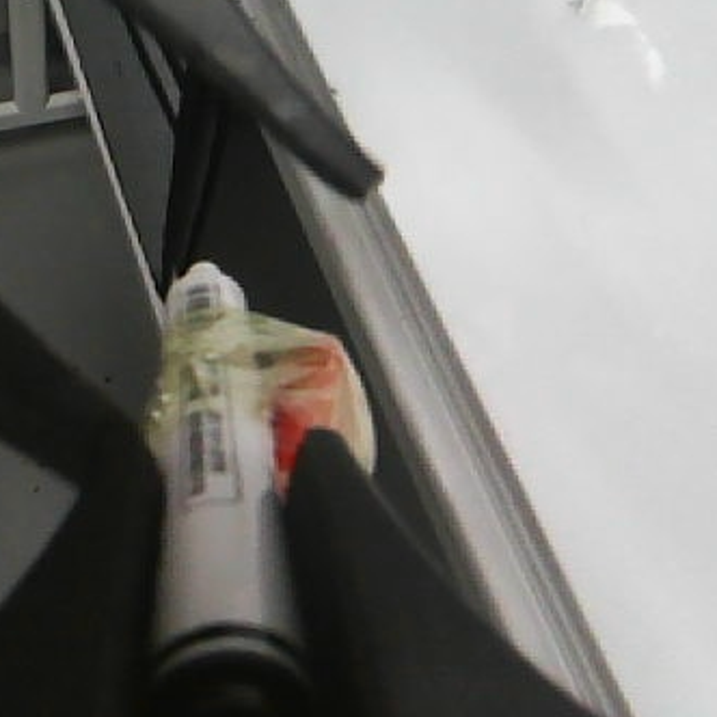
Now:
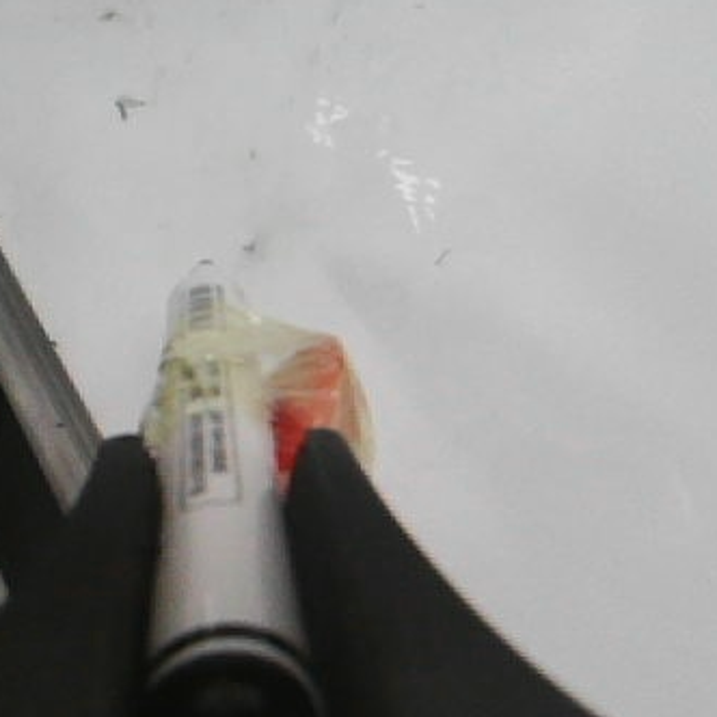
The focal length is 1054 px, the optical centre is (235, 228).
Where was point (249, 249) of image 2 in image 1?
[576, 4]
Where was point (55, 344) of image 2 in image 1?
[334, 92]
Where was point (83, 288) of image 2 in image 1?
[371, 34]
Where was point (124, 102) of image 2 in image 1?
out of view
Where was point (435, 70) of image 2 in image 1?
out of view
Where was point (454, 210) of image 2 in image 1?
out of view
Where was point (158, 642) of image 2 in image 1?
on the gripper
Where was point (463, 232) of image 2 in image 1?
out of view
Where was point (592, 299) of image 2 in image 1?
out of view
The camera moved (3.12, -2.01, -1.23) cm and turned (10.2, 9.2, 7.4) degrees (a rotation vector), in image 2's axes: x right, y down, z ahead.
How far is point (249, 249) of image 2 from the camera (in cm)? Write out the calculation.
Match in image 1: (576, 4)
Lens distortion: small
Corrected for the turn = (576, 4) rotated by (-10.2, -9.2, -7.4) degrees = (373, 170)
Parallax in x = 373 - 249 = 124 px
Pixels from centre = 373 - 235 = 138 px
Depth = (focal length * move right - pixels from centre * move ahead) / parallax = (1054 * 3.12 - 138 * (-1.23)) / 124 = (3288.48 - (-169.74)) / 124 = 3458.22 / 124 = 27.9 cm
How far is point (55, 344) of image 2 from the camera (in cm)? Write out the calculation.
Match in image 1: (334, 92)
Lens distortion: small
Corrected for the turn = (334, 92) rotated by (-10.2, -9.2, -7.4) degrees = (158, 280)
Parallax in x = 158 - 55 = 103 px
Pixels from centre = 158 - 235 = -77 px
Depth = (focal length * move right - pixels from centre * move ahead) / parallax = (1054 * 3.12 - (-77) * (-1.23)) / 103 = (3288.48 - 94.71) / 103 = 3193.77 / 103 = 31.0 cm
